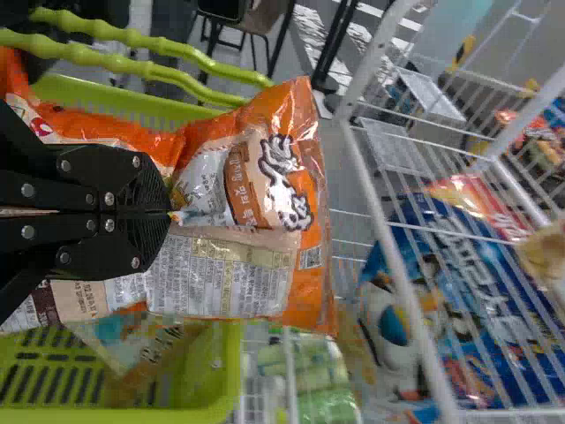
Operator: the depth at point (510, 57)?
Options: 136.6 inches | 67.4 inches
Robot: 67.4 inches
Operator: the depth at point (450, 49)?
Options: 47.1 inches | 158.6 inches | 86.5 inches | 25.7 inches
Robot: 86.5 inches
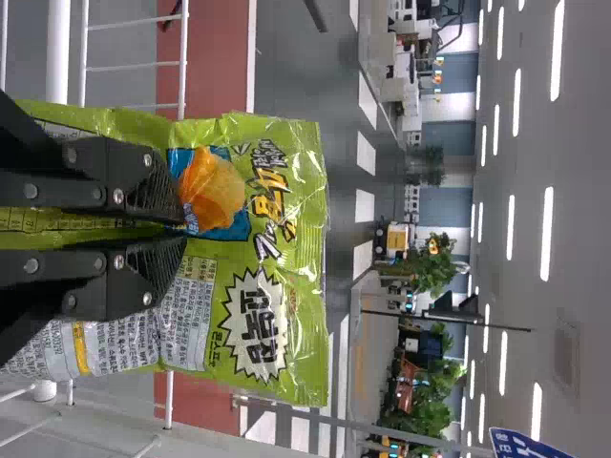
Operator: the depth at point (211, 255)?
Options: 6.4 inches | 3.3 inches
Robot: 6.4 inches
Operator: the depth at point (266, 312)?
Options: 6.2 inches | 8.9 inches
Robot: 6.2 inches
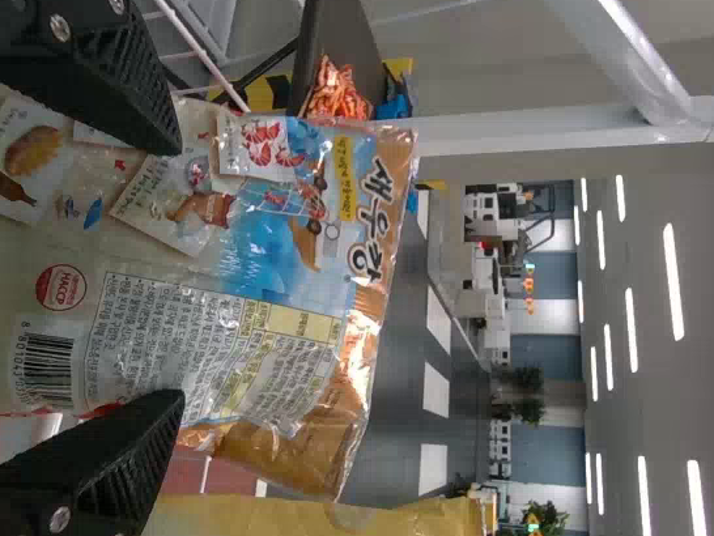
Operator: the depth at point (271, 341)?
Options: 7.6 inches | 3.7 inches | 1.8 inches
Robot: 7.6 inches
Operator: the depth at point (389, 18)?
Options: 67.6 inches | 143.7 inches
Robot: 67.6 inches
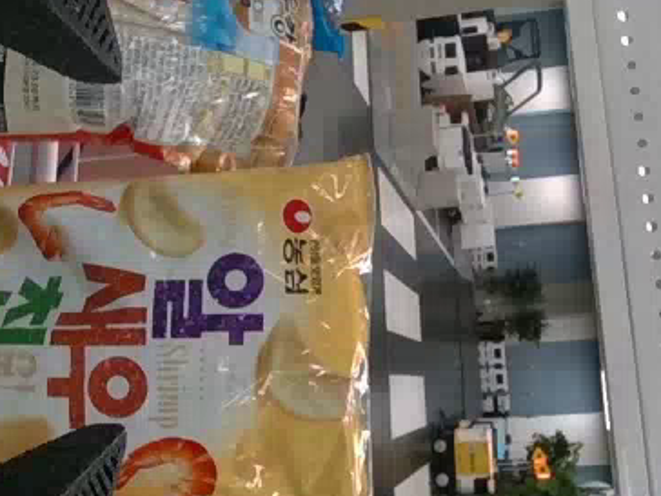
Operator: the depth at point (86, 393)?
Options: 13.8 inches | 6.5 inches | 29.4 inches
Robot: 13.8 inches
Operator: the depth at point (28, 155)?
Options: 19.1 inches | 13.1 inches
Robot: 19.1 inches
